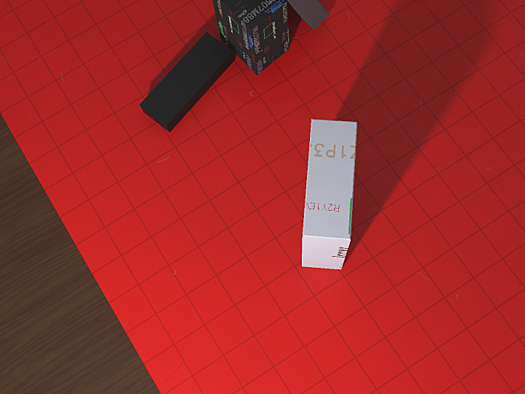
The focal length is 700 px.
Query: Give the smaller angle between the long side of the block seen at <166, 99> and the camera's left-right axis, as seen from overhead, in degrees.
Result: 51°.
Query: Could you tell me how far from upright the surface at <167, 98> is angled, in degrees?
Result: 90°.
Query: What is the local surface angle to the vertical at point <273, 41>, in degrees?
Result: 0°.
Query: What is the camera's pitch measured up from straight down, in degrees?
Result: 17°.
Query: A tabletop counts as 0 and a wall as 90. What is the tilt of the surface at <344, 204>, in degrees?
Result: 0°.
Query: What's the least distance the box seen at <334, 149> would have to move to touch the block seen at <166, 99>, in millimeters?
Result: 124 millimeters.
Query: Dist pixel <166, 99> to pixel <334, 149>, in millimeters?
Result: 198 millimeters.
